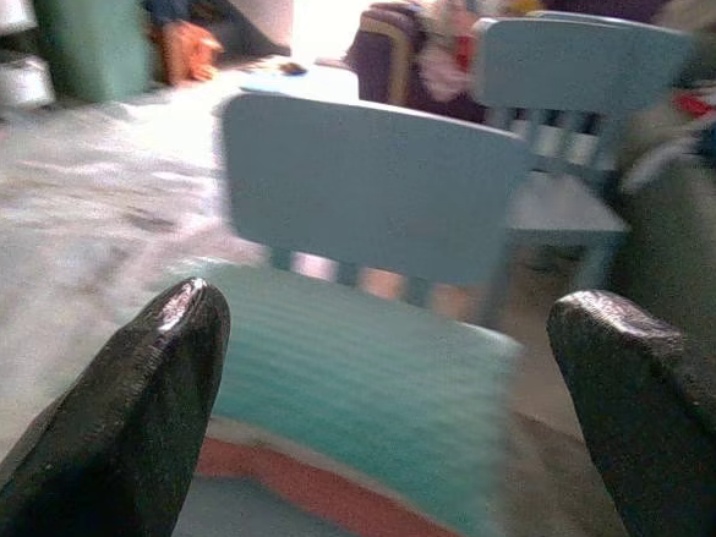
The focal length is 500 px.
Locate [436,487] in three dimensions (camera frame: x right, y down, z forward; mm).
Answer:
(69, 194, 445)

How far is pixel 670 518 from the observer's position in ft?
0.232

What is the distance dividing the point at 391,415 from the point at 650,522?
0.401 m

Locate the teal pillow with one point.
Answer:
[349, 387]

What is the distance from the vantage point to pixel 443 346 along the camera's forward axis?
0.538m

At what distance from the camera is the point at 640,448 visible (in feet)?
0.248

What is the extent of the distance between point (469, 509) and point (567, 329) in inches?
15.89

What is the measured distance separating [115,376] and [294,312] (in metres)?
0.478

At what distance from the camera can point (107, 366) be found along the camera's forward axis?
68 mm

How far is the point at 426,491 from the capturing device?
44.7 centimetres

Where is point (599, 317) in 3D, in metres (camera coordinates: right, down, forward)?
(0.042, 0.008, 0.087)

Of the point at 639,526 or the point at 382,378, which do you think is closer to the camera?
the point at 639,526

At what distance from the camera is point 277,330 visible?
1.696 feet

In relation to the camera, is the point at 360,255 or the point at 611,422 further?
the point at 360,255

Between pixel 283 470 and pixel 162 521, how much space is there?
0.478 m

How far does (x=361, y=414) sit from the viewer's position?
1.524 feet

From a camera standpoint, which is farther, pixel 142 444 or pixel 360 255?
pixel 360 255

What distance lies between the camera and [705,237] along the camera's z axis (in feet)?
2.937
